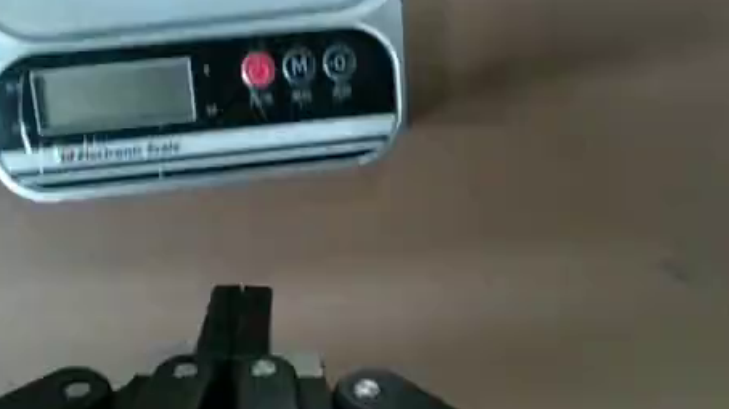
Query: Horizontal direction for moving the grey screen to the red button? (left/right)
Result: right
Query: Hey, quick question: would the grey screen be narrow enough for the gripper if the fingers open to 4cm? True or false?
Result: true
